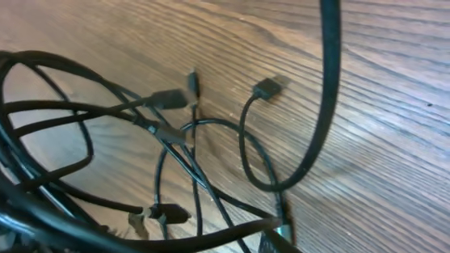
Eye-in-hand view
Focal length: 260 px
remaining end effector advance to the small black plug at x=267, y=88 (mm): 147
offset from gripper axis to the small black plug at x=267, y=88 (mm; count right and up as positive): [+63, +23]
